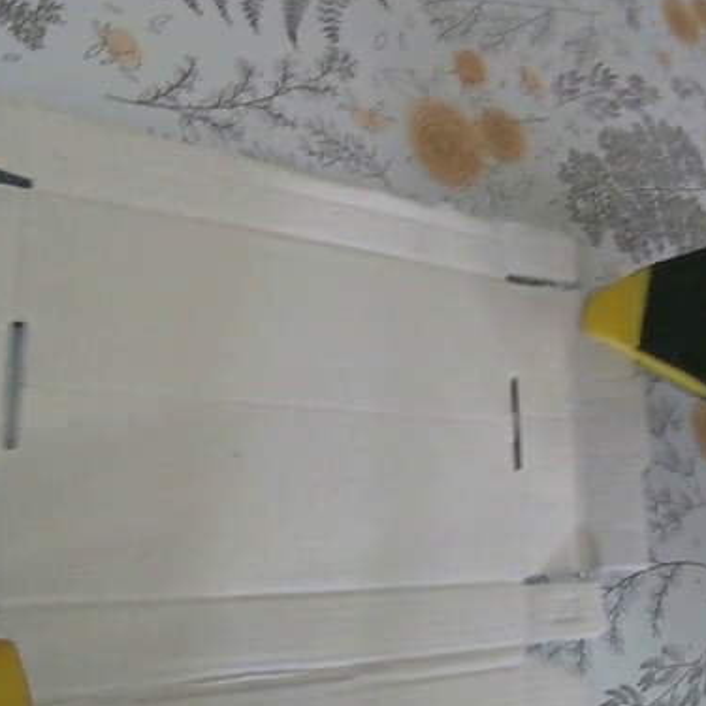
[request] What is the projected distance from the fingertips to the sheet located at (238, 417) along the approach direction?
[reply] approx. 16.4 centimeters
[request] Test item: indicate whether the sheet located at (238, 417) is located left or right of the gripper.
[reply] left
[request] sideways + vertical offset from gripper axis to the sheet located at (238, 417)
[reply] 5.1 centimeters left, 4.9 centimeters down
